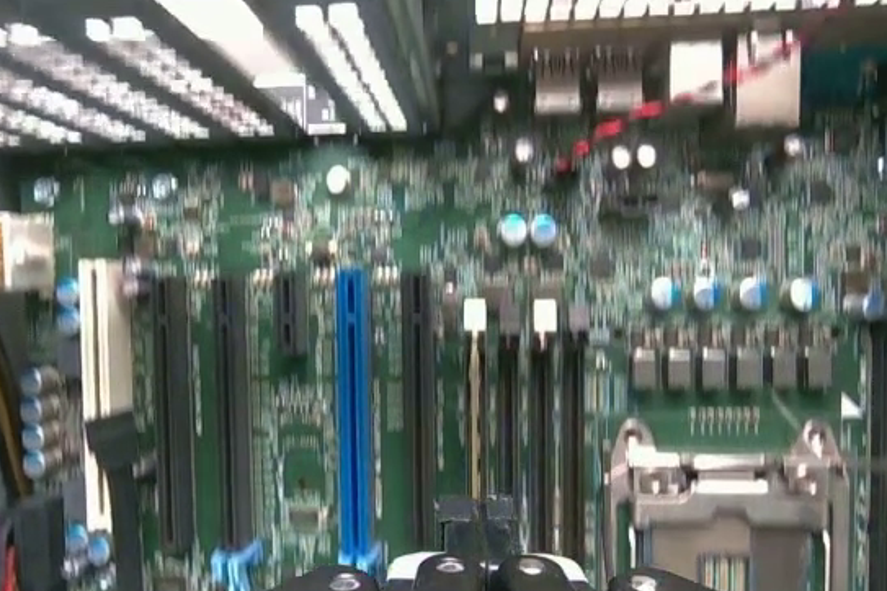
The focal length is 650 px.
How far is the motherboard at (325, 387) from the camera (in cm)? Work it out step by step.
True size ≈ 26.9 cm
Opposite edges: (28, 394), (864, 375)
Apparent size = √((864 − 28)² + (394 − 375)²) = 836 px
Distance = focal length × true size / apparent size = 650 × 26.9 / 836 = 20.9 cm
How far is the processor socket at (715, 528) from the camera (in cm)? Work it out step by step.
True size ≈ 7.6 cm
Opposite edges: (604, 528), (849, 530)
Apparent size = √((849 − 604)² + (530 − 528)²) = 245 px
Distance = focal length × true size / apparent size = 650 × 7.6 / 245 = 20.2 cm
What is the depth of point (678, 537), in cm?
20.1
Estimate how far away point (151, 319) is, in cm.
21.2
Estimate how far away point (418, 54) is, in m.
0.143
